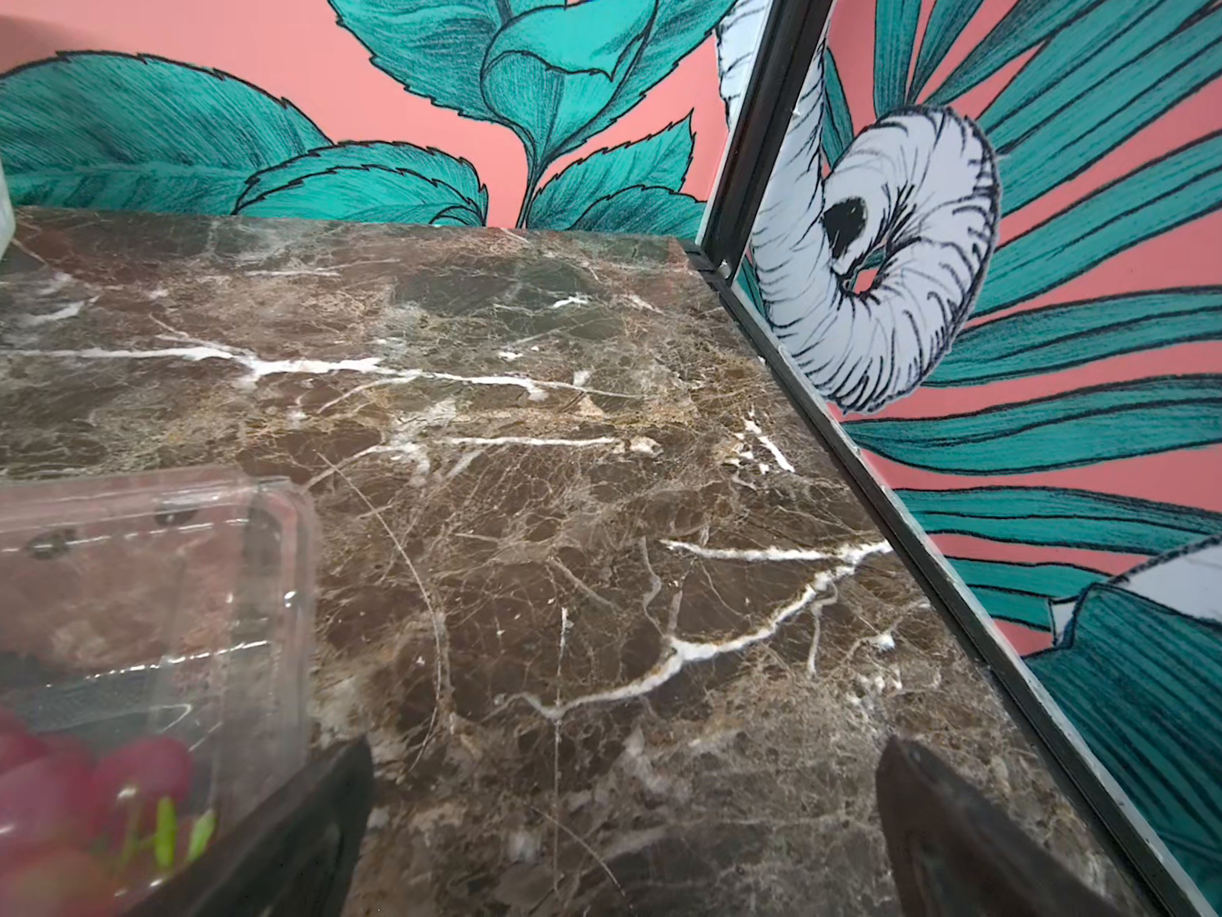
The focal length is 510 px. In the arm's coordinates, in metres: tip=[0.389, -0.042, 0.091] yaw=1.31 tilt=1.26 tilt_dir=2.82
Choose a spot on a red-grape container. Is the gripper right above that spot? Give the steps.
Red-grape container: pixel (105, 606)
Where the gripper would land: (573, 860)
Offset right in the image ≈ -0.159 m
Offset up in the image ≈ 0.057 m
Image right, in the arm's axes = (cos(yaw), sin(yaw)) = (cos(1.31), sin(1.31)) = (0.258, 0.966)
Image up, in the arm's axes = (-sin(yaw), cos(yaw)) = (-0.966, 0.258)
Move = offset right * image right + offset up * image up = -0.159 * (0.258, 0.966) + 0.057 * (-0.966, 0.258) = (-0.096, -0.139) m
Target = tip + move = (0.389, -0.042) + (-0.096, -0.139) = (0.293, -0.181) m
Length of the move = sqrt((-0.096)^2 + (-0.139)^2) = 0.169 m
Lined up (within 0.02 m)? 0.169 >= 0.02, so no
